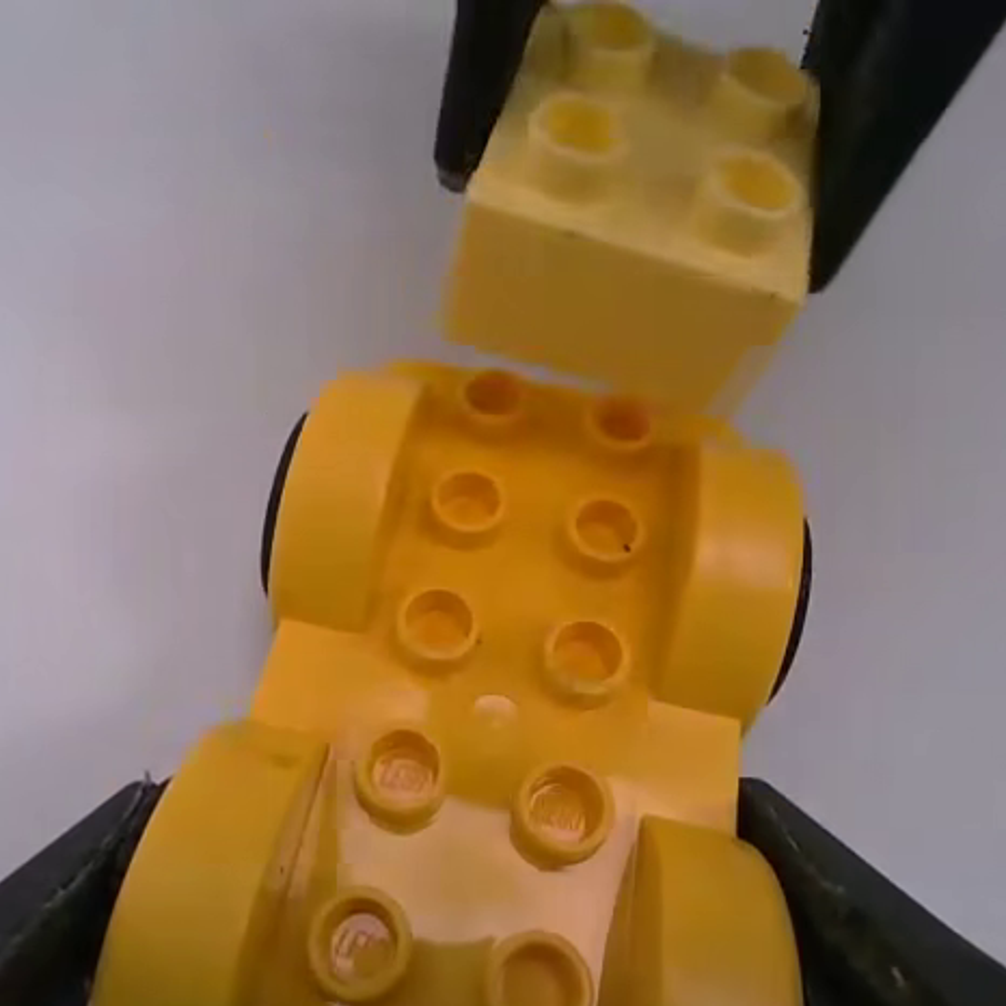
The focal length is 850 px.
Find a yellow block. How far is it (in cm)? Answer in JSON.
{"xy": [633, 257], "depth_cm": 7.4}
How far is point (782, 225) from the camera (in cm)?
7.3
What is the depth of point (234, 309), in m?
0.14
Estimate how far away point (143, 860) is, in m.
0.07
